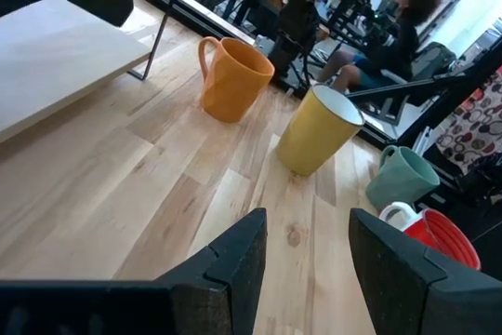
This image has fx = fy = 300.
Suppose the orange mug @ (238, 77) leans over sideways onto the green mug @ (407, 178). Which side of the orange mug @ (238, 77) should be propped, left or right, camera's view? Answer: right
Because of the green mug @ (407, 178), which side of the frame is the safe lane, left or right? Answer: left
